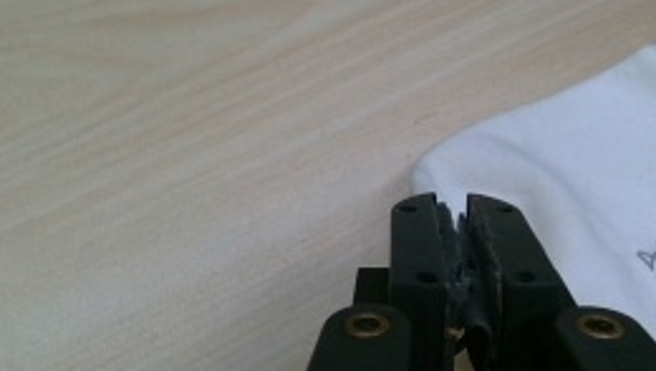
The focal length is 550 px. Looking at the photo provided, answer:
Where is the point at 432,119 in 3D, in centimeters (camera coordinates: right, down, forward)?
(3.2, -2.0, 16.7)

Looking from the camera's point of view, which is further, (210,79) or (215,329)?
(210,79)

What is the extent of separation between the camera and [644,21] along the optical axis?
193 millimetres

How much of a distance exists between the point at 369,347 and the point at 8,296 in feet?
0.351

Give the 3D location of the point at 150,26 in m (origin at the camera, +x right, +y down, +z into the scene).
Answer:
(-0.055, -0.049, 0.183)

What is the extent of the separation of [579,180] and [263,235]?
0.093 meters

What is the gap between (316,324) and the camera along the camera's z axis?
0.438ft

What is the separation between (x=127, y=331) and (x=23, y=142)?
0.063 meters

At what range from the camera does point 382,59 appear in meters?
0.179

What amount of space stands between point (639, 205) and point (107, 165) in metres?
0.151

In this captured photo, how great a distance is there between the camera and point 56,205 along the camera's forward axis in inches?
5.88

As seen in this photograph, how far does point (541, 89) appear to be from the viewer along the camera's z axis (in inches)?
6.87

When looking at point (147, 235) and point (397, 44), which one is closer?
point (147, 235)

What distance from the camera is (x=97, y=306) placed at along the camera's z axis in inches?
5.35

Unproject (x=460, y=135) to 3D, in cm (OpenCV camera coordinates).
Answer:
(4.0, -1.5, 16.1)

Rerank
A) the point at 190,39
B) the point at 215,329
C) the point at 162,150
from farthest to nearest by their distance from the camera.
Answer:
the point at 190,39, the point at 162,150, the point at 215,329

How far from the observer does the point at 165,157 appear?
15.8 cm

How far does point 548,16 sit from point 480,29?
28 mm

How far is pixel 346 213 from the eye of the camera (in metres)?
0.149

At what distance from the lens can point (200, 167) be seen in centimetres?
15.6

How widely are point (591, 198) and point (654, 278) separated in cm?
2.9

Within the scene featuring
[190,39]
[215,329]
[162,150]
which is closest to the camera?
[215,329]
